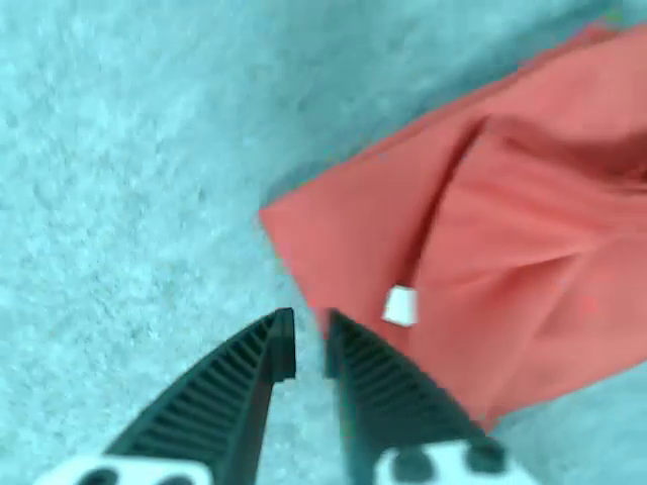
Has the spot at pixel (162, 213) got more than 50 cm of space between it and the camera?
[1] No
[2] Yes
[1]
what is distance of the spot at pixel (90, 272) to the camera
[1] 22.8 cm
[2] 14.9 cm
[1]
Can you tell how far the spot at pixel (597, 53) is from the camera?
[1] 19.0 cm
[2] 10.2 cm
[1]
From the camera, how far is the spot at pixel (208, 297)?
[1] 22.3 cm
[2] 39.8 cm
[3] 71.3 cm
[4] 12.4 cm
[1]
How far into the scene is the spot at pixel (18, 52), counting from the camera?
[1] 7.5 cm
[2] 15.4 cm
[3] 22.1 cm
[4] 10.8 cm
[3]
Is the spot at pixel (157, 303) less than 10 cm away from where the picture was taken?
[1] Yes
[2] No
[2]
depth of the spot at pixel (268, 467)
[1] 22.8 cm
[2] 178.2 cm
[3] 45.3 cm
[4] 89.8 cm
[1]
